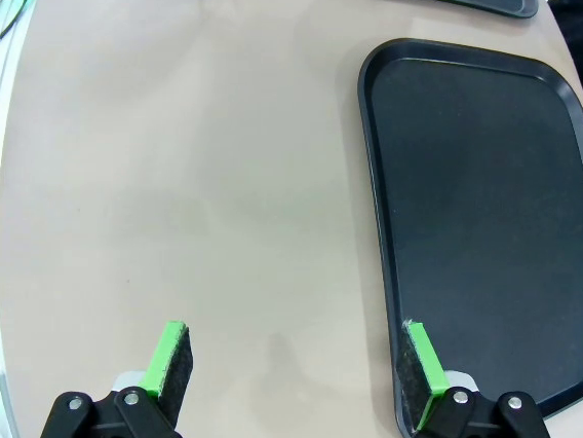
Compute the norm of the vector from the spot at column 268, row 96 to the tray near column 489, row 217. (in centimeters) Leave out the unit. 20.2
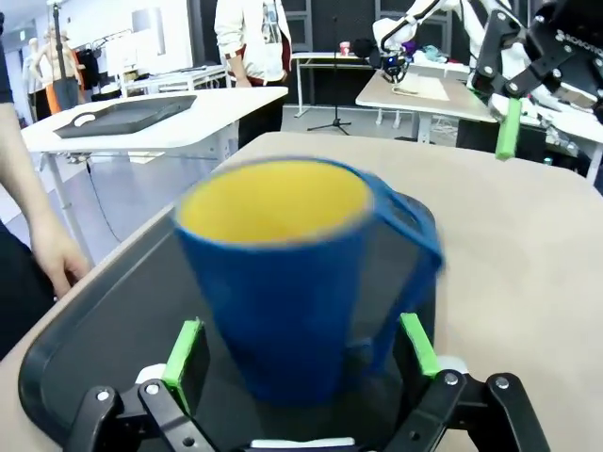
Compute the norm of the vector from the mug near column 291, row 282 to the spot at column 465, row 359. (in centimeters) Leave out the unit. 15.4
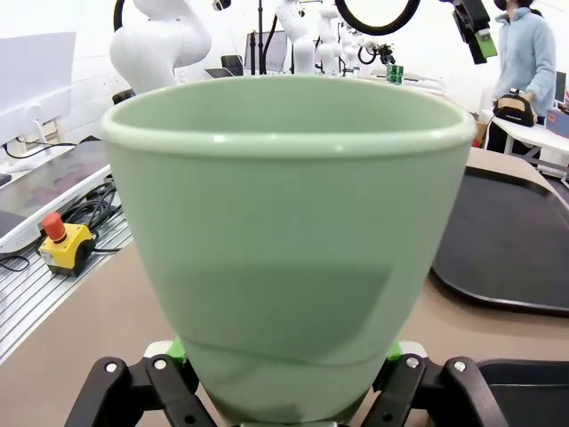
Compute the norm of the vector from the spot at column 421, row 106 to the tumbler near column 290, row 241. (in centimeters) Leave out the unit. 6.8
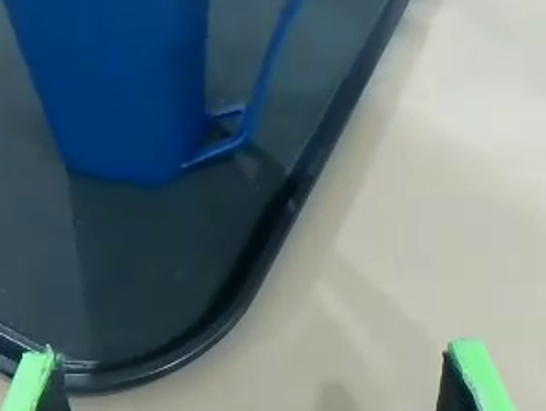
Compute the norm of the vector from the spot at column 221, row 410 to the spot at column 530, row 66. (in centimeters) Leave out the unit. 22.6
